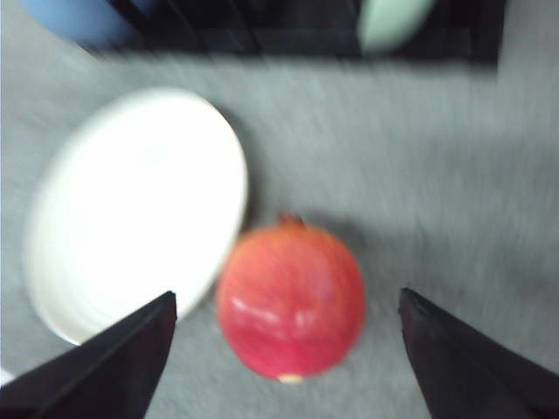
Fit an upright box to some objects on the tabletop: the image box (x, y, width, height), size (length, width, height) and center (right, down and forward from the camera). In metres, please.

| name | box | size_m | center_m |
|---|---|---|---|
| red pomegranate | [217, 216, 147, 166] | [0.071, 0.066, 0.070] | [0.013, 0.048, 0.209] |

